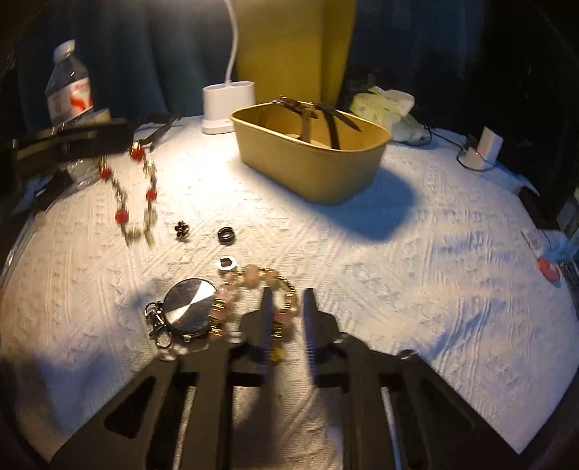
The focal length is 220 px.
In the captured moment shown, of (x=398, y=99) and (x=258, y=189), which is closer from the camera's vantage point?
(x=258, y=189)

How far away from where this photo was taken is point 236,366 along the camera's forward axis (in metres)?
0.067

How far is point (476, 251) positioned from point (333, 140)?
0.173m

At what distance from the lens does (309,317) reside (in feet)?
0.310

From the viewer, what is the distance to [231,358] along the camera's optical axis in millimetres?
70

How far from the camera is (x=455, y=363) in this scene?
0.093 metres

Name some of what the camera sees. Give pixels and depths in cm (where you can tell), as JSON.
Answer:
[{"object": "round silver pocket watch", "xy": [190, 307], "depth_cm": 11.5}, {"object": "small dark charm", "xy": [180, 228], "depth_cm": 15.7}, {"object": "silver ring", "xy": [226, 263]}, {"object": "dark ring", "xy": [227, 235]}]

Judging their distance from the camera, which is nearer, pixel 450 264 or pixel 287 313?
pixel 287 313

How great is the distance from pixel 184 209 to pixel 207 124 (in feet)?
0.699

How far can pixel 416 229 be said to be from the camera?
0.173 m

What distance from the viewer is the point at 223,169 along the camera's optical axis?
0.233 metres

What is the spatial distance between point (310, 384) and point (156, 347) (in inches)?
3.46

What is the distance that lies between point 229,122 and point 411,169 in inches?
11.22

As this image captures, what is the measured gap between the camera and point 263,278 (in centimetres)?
13.7

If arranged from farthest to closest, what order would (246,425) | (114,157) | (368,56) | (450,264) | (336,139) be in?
1. (368,56)
2. (114,157)
3. (336,139)
4. (450,264)
5. (246,425)

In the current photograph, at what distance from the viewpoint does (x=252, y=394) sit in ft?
0.295

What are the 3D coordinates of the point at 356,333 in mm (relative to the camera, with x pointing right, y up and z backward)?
(38, -53, -113)

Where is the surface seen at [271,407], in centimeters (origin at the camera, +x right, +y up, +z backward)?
(-0.8, -8.2, -8.5)
